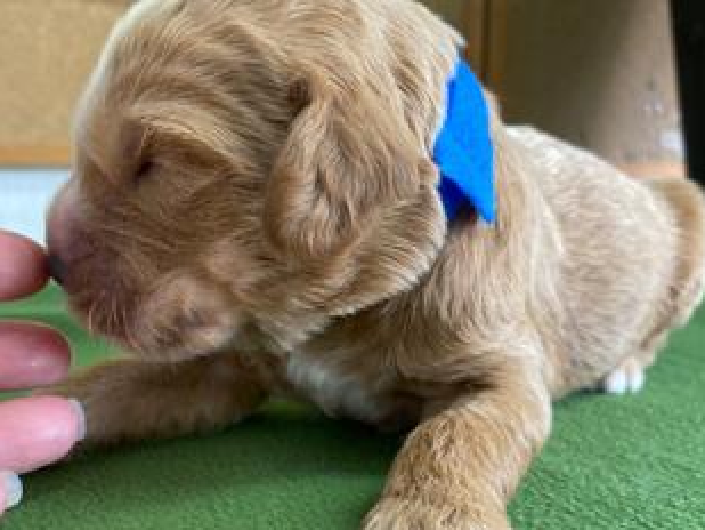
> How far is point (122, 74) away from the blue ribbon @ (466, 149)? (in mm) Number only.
69
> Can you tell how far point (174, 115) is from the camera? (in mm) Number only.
254
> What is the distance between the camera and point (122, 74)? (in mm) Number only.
263
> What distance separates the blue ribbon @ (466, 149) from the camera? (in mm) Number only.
272
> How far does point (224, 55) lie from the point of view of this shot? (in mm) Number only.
258
